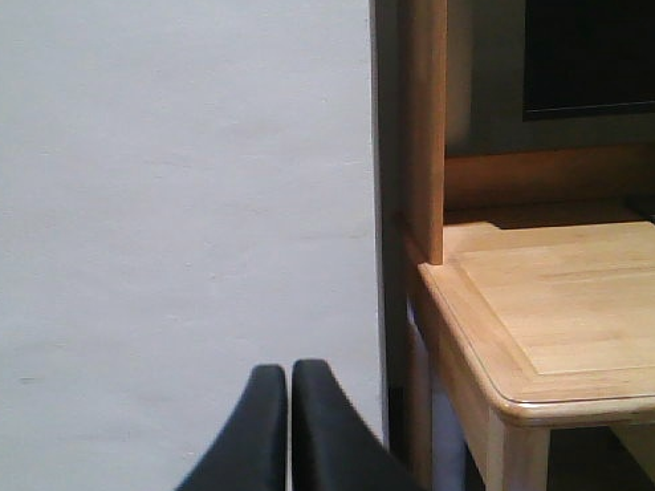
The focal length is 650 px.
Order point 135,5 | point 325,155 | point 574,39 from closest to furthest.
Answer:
1. point 135,5
2. point 325,155
3. point 574,39

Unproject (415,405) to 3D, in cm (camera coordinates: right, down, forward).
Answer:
(13.3, 24.3, 101.2)

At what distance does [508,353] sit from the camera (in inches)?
23.30

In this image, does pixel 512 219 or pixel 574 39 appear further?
pixel 512 219

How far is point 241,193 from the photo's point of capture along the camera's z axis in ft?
2.508

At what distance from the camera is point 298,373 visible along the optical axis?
0.125 m

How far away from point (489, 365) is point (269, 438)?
514 mm

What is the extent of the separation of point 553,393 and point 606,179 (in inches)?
23.23

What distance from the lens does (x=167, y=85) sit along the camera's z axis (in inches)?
28.28

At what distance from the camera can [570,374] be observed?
0.557 m

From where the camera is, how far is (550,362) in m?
0.574

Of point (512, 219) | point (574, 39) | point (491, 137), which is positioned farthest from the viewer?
point (491, 137)

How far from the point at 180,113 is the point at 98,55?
0.106 meters

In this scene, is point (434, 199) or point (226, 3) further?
point (434, 199)

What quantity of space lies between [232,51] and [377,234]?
26.8 centimetres

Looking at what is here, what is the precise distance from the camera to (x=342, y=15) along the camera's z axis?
70.6 cm

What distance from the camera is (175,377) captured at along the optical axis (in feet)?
2.760

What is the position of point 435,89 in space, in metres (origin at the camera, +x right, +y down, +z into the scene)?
(0.123, -0.178, 0.760)

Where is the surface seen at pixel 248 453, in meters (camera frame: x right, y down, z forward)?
(-0.010, 0.027, 0.085)

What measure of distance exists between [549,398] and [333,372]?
364 millimetres

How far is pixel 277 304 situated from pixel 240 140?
8.27 inches

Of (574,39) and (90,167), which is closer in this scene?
(90,167)

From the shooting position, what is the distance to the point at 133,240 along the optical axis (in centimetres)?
77.6
